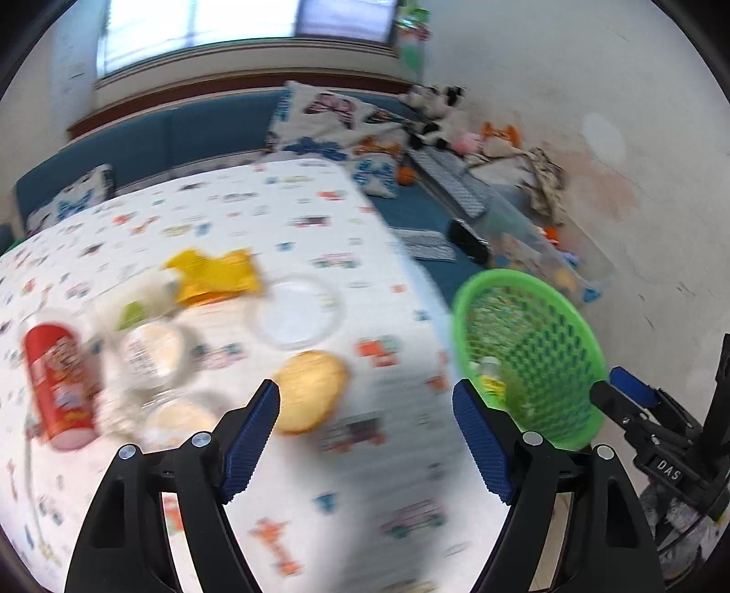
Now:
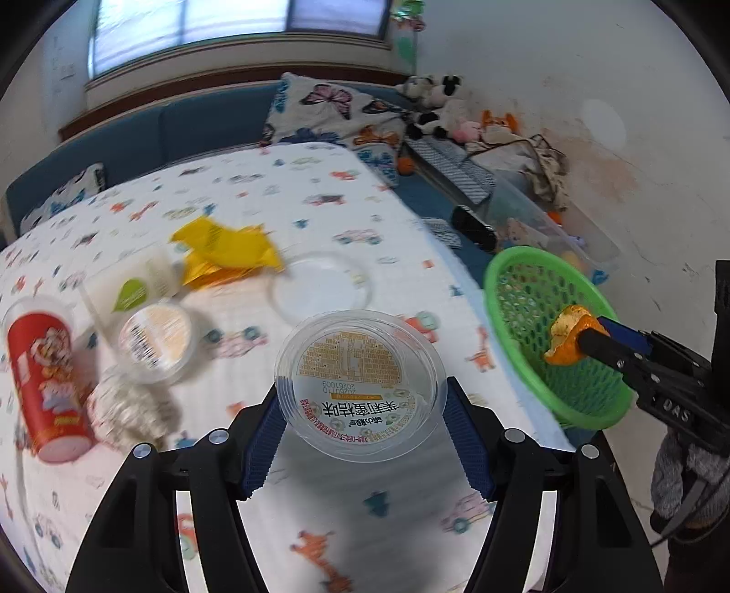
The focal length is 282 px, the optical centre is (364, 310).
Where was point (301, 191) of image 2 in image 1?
[289, 212]
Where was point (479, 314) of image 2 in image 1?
[443, 339]
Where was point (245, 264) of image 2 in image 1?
[228, 288]
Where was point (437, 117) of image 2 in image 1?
[438, 127]
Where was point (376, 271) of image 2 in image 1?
[348, 295]
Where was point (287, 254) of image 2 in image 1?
[269, 277]
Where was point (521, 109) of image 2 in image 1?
[523, 121]
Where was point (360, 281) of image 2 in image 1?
[331, 304]
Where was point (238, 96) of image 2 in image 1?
[243, 103]
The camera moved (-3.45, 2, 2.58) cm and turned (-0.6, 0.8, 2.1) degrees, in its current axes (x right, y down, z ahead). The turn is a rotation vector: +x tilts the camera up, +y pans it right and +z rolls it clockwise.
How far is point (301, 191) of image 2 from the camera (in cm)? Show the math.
In image 1: (289, 212)
Lens distortion: too large to triangulate
Depth ≈ 35.6 cm
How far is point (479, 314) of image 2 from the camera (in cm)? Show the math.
In image 1: (443, 339)
Lens distortion: too large to triangulate
Depth ≈ 26.3 cm
